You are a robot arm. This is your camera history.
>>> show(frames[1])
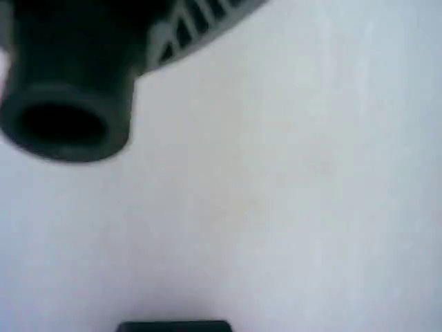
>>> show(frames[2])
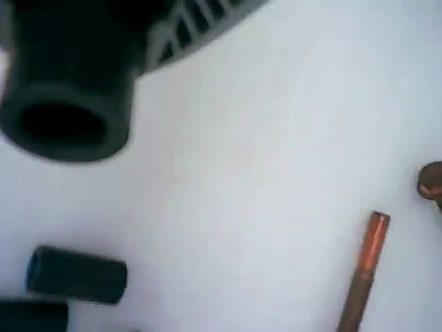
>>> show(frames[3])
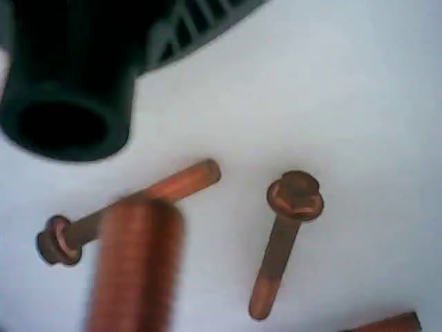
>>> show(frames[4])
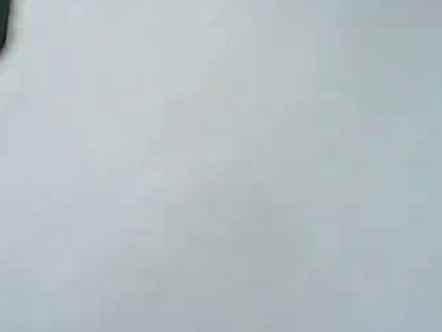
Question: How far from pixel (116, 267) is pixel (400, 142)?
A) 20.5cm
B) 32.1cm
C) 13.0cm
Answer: C

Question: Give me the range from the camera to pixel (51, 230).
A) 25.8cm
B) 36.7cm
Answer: A

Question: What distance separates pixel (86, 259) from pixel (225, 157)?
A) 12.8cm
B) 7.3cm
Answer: B

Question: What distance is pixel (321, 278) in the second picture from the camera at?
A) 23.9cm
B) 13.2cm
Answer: A

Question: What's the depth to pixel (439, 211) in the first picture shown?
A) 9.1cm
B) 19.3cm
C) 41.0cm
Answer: B

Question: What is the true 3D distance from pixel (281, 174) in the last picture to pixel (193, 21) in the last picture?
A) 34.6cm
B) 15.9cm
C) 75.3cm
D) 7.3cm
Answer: D

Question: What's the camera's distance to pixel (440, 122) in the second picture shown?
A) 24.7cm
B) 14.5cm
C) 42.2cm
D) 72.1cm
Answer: A

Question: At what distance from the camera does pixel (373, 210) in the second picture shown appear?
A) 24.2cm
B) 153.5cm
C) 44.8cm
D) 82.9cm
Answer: A

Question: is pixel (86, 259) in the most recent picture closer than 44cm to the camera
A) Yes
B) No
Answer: A

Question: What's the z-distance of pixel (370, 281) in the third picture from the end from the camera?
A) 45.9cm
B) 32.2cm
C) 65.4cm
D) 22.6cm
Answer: D

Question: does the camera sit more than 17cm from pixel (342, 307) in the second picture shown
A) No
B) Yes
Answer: B

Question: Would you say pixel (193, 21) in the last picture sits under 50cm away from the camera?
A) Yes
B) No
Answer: A

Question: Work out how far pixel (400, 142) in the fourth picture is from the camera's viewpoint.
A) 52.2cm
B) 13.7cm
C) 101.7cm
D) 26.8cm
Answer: D

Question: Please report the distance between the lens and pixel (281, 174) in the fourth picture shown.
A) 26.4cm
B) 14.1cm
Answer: A

